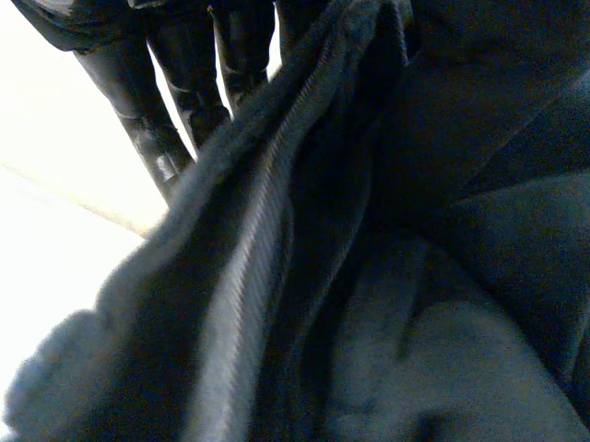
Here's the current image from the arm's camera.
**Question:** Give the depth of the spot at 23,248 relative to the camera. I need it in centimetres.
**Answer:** 35.5 cm

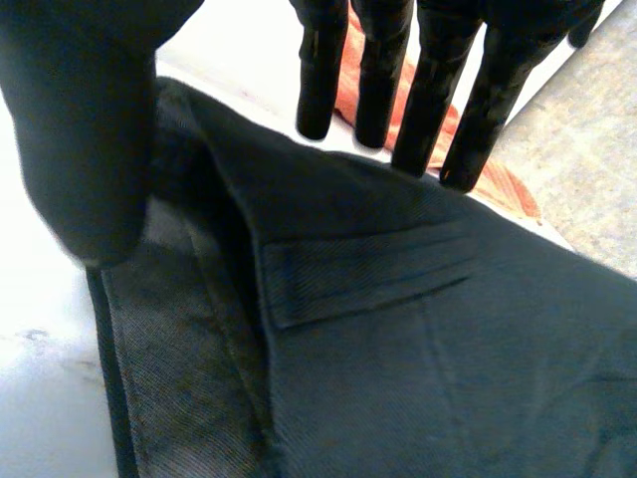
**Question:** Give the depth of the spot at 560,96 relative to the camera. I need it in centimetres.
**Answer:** 71.6 cm

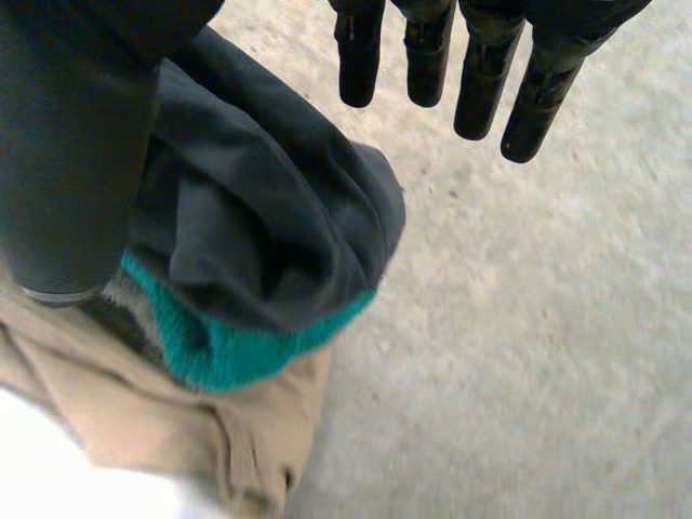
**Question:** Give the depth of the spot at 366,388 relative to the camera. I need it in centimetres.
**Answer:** 67.6 cm

